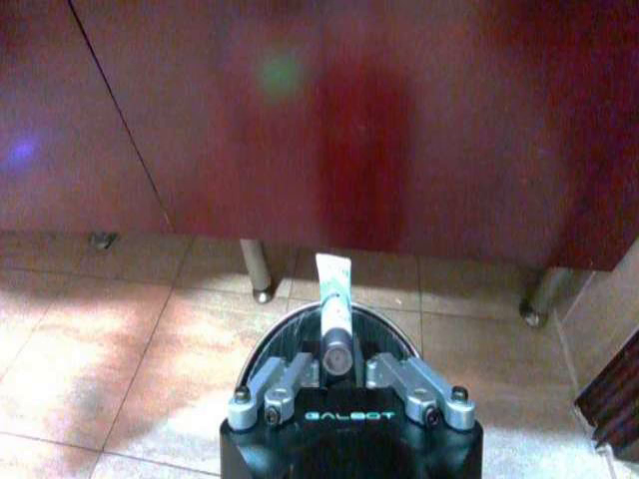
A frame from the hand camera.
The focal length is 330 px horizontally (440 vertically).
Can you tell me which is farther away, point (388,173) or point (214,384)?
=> point (214,384)
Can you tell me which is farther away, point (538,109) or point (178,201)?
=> point (178,201)
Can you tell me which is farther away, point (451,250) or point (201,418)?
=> point (201,418)
